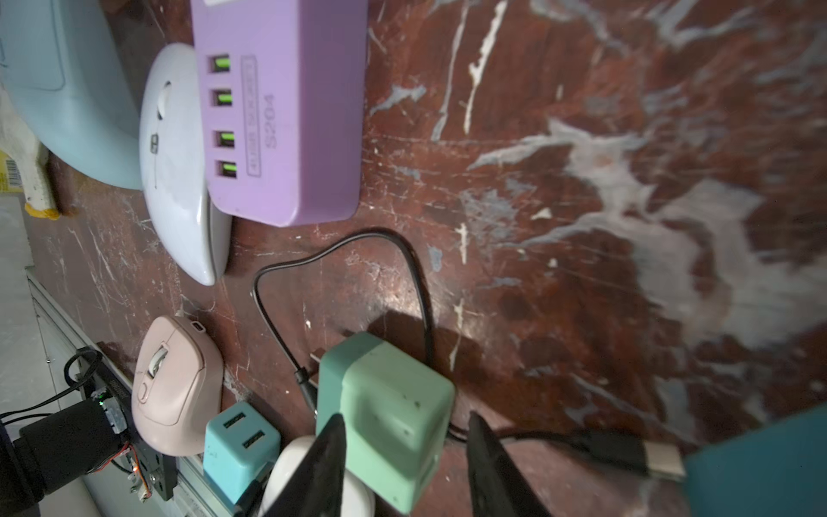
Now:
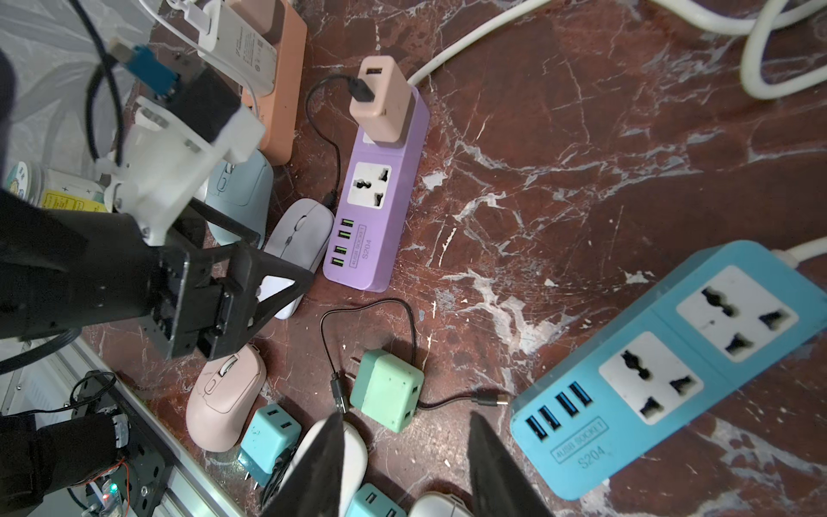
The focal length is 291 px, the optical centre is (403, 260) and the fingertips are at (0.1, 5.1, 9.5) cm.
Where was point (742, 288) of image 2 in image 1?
out of view
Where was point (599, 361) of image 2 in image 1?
out of view
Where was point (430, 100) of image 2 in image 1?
out of view
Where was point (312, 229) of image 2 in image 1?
[185, 108]
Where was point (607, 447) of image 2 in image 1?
out of view
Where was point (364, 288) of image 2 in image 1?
[290, 222]
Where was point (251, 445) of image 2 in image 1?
[212, 469]
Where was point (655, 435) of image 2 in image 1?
out of view
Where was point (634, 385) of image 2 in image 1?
out of view
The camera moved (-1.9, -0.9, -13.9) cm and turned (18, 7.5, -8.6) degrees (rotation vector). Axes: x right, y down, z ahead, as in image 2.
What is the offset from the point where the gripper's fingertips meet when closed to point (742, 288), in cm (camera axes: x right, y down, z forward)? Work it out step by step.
In image 1: out of view, so can't triangulate
Depth ≈ 14.7 cm
Right of the camera = (x - centre x) × depth / focal length = (742 - 403) × 14.7 / 291 = 17.1 cm
Down from the camera = (y - centre y) × depth / focal length = (288 - 260) × 14.7 / 291 = 1.4 cm
From the fingertips = (right, down, depth) - fingertips = (17.1, 1.4, 14.7) - (0.1, 5.1, 9.5) = (17.0, -3.7, 5.2) cm
Is that point where the fingertips would close? no
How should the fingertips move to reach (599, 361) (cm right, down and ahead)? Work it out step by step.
In image 1: out of view, so can't triangulate
Depth ≈ 16.5 cm
Right of the camera ≈ 11.1 cm
Down from the camera ≈ 5.4 cm
From the fingertips = (right, down, depth) - fingertips = (11.1, 5.4, 16.5) - (0.1, 5.1, 9.5) = (11.0, 0.3, 7.0) cm
Is that point where the fingertips would close? no
